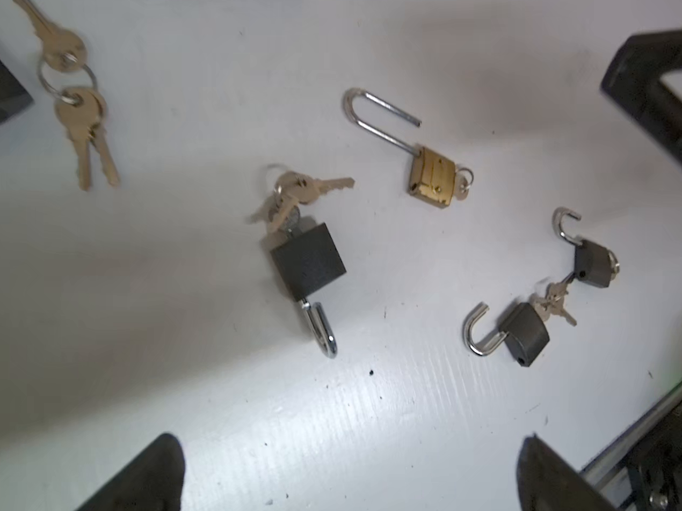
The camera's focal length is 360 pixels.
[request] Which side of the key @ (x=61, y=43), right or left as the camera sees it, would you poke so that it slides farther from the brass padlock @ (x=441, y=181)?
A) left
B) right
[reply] B
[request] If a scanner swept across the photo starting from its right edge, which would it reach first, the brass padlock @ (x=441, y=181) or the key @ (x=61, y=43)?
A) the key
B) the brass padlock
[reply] B
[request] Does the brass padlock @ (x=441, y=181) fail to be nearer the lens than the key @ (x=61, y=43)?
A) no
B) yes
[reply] B
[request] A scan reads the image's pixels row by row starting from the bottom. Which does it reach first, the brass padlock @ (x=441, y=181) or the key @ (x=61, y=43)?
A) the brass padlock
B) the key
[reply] A
